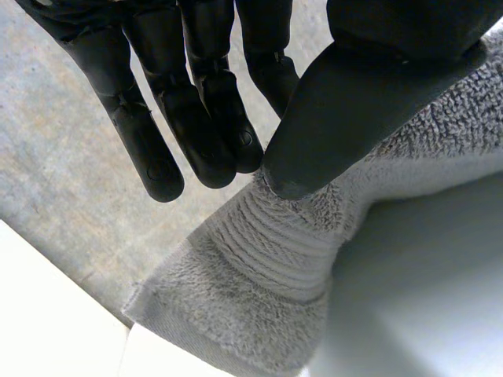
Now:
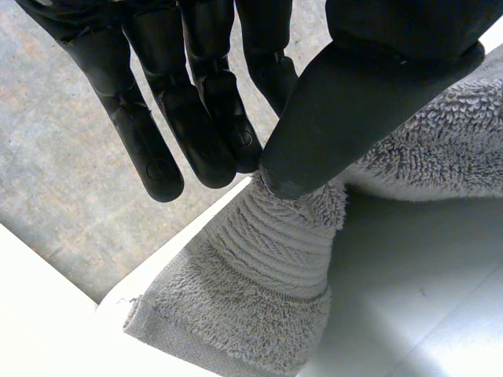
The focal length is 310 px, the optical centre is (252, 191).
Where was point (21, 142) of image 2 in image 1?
[55, 168]
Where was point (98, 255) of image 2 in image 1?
[129, 278]
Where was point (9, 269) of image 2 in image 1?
[45, 295]
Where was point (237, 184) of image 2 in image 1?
hidden
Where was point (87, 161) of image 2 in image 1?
[117, 184]
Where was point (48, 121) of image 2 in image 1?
[80, 146]
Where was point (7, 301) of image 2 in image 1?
[43, 329]
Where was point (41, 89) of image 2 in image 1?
[73, 115]
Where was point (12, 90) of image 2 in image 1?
[47, 118]
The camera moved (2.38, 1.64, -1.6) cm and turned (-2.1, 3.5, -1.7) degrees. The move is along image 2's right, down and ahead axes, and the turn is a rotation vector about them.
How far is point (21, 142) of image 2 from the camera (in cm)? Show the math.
In image 1: (55, 168)
Lens distortion: small
With the camera's turn undone = (55, 168) rotated by (2.1, -3.5, 1.7) degrees = (27, 149)
Shift in y = 149 - 142 = 7 px, too small to triangulate
Depth by eye ≈ 57.3 cm
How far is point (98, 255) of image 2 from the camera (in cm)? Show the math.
In image 1: (129, 278)
Lens distortion: small
With the camera's turn undone = (129, 278) rotated by (2.1, -3.5, 1.7) degrees = (105, 264)
Shift in y = 264 - 255 = 9 px, too small to triangulate
Depth by eye ≈ 65.3 cm
